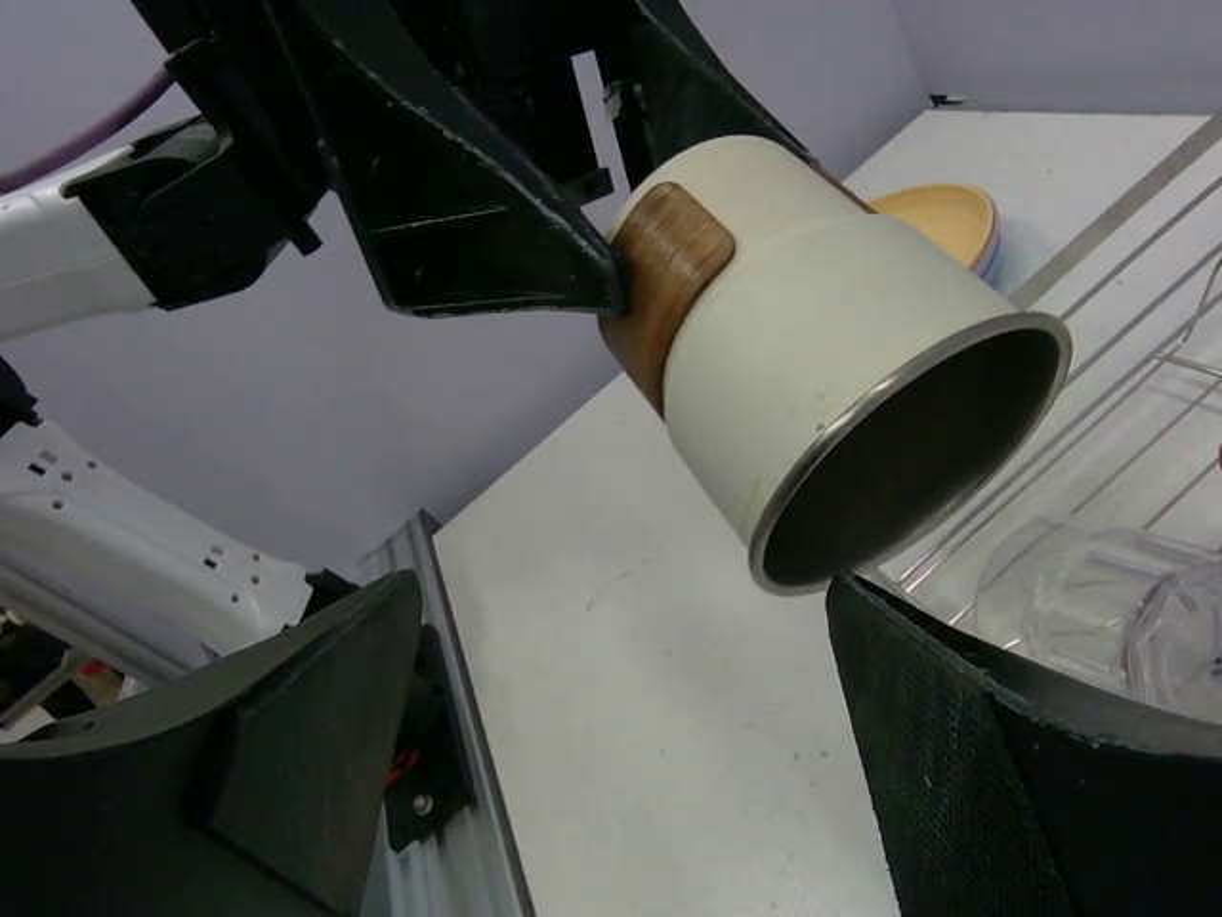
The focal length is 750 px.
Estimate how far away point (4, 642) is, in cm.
124.8
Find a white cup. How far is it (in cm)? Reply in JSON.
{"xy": [850, 383], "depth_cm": 12.1}
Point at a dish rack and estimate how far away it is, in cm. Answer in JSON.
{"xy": [1121, 453], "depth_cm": 40.5}
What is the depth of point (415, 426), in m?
0.79
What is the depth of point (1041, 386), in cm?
15.3
